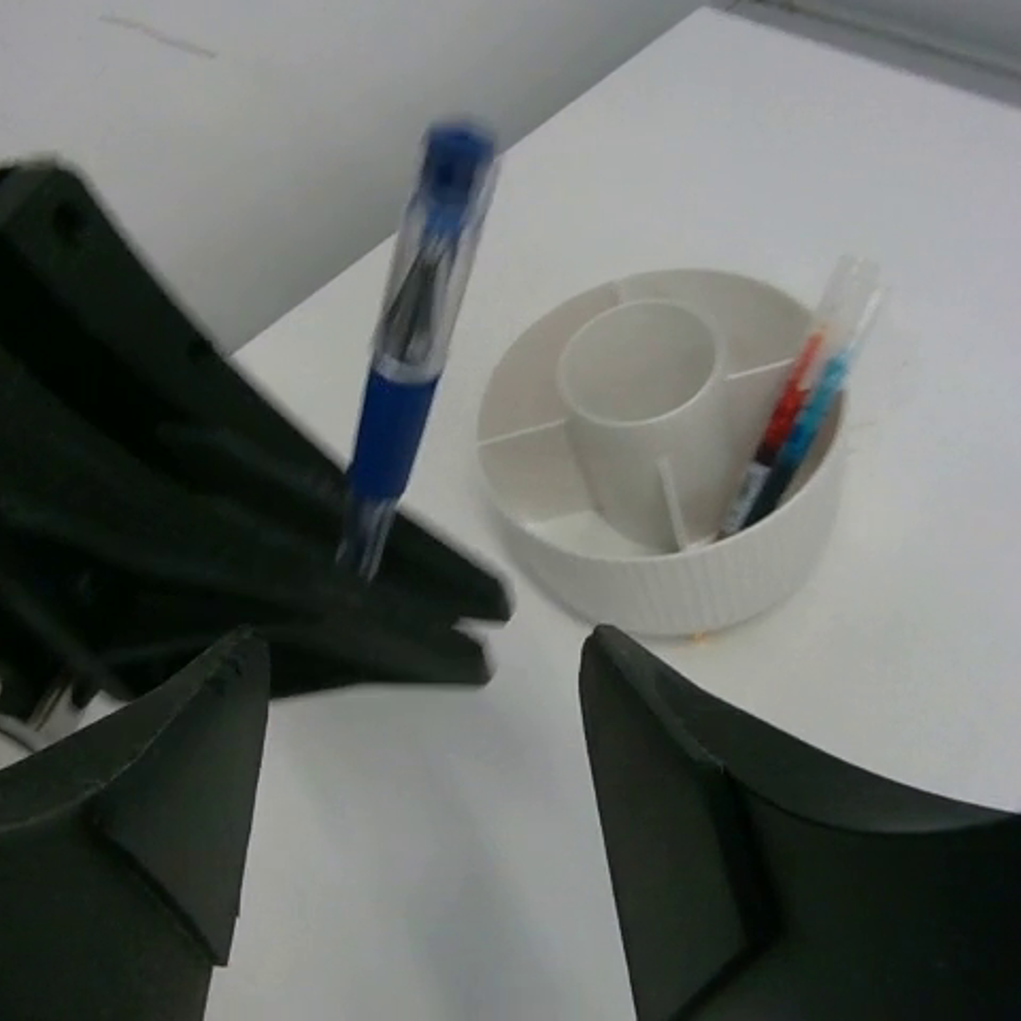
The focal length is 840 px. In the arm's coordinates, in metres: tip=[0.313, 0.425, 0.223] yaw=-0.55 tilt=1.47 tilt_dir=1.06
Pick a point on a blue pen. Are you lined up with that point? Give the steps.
Blue pen: at (447, 211)
Spot straight below the gripper: (464, 694)
Offset right in the image ≈ 0.032 m (measured parallel to the ground, though from here the point appears left of the landing spot)
Offset up in the image ≈ 0.011 m
Image right, in the arm's axes = (cos(yaw), sin(yaw)) = (cos(-0.55), sin(-0.55)) = (0.853, -0.523)
Image up, in the arm's axes = (-sin(yaw), cos(yaw)) = (0.523, 0.853)
Move = offset right × image right + offset up × image up = 0.032 × (0.853, -0.523) + 0.011 × (0.523, 0.853) = (0.033, -0.007) m
New position = tip + move = (0.313, 0.425) + (0.033, -0.007) = (0.346, 0.418) m
Distance to move = √(0.033² + (-0.007)²) = 0.034 m
Lined up (within 0.02 m)? 0.034 ≥ 0.02, so no
